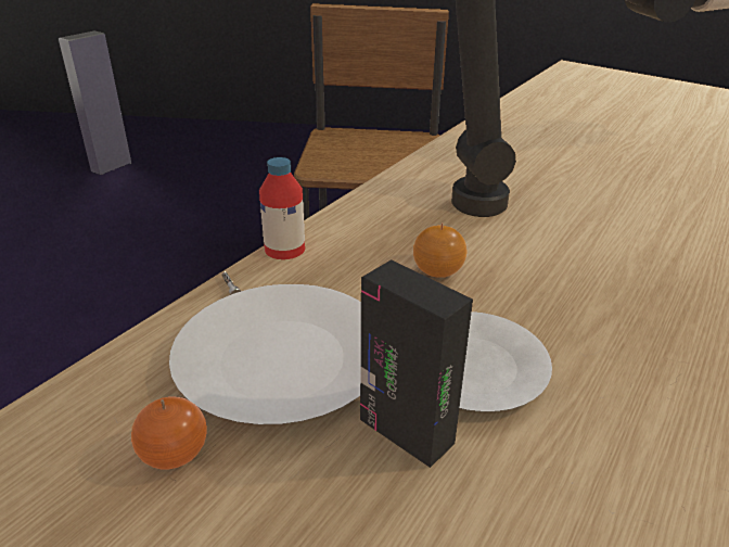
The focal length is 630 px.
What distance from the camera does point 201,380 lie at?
667 mm

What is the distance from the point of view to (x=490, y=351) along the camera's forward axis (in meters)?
0.722

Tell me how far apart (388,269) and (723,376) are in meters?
0.427

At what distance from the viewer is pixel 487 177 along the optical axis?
971 mm

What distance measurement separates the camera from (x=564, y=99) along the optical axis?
5.010ft

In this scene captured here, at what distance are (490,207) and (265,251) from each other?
0.361m

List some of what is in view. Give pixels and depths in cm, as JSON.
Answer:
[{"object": "box", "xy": [412, 359], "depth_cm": 53.8}, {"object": "plate", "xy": [271, 354], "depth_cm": 71.6}, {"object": "bottle", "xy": [282, 212], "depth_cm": 85.1}]

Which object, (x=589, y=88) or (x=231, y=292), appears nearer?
(x=231, y=292)

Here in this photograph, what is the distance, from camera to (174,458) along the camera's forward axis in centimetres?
56.0

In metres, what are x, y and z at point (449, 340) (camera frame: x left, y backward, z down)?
(-0.070, -0.512, 0.055)

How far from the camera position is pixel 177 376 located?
0.658 m

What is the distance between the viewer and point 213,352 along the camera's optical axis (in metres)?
0.714

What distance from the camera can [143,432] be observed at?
0.557 metres

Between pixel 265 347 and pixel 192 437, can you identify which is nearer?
pixel 192 437

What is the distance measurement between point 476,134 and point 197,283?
1444 mm

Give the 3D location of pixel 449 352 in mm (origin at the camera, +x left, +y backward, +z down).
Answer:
(-71, -520, 65)

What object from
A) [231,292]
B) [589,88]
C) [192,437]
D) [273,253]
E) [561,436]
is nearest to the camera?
[192,437]

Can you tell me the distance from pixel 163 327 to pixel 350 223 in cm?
34.2
